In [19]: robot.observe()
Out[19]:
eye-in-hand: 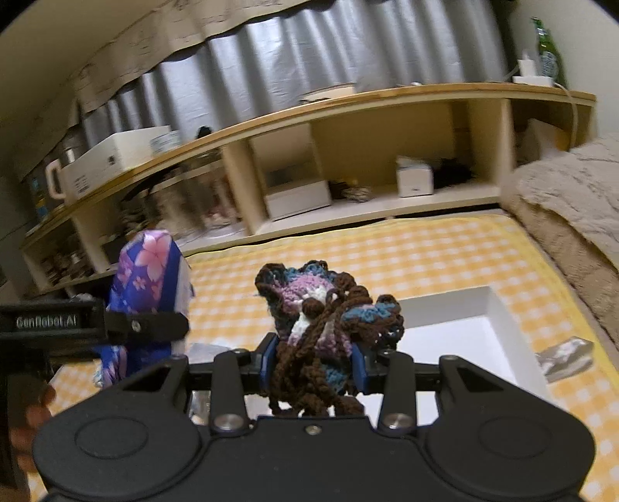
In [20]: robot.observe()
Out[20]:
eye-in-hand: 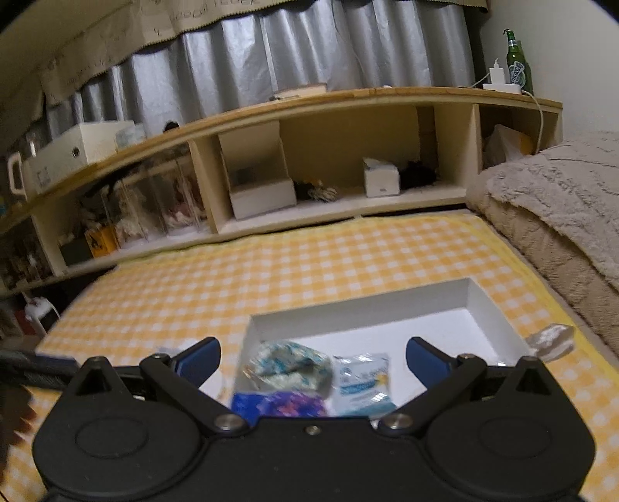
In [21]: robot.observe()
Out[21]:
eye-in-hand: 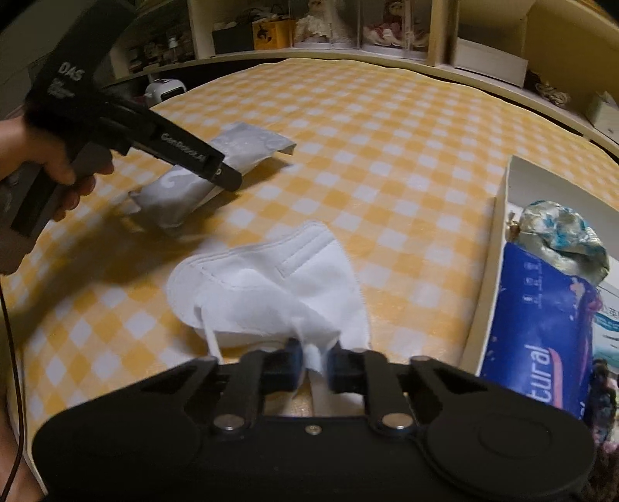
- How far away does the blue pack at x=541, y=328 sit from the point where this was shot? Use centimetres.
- ~9.5 cm.
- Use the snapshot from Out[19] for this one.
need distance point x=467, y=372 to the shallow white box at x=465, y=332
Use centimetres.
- ~31.9 cm.
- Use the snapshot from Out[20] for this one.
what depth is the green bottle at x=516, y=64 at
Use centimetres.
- ~57.0 cm.
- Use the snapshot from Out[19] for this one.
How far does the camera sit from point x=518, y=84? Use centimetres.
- ~45.1 cm.
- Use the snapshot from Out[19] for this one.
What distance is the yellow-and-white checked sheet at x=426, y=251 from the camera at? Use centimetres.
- ~53.2 cm.
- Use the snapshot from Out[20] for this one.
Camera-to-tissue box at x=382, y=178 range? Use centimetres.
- ~71.6 cm.
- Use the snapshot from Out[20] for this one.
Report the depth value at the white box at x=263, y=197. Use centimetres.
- ~75.1 cm.
